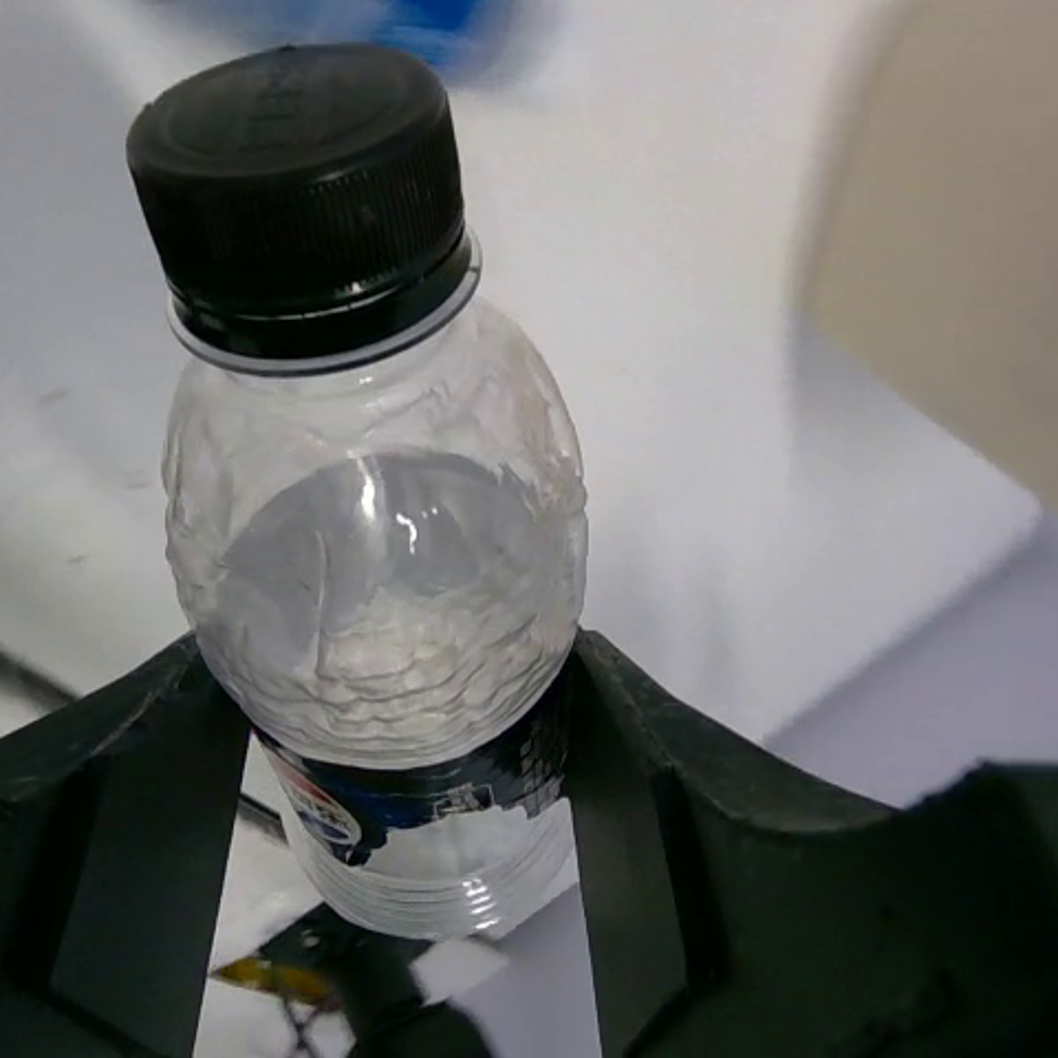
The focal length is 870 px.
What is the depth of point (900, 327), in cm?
37.5
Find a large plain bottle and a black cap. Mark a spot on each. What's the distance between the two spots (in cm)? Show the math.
Large plain bottle: pixel (380, 523), depth: about 9.6 cm
Black cap: pixel (296, 170), depth: about 7.2 cm
Difference across the image: about 3.0 cm
Depth difference = 9.6 - 7.2 = 2.4 cm
Distance = sqrt(difference across the image^2 + depth difference^2) = sqrt(3.0^2 + 2.4^2) = 3.8 cm
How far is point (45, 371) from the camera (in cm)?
27.1
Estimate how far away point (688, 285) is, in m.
0.394
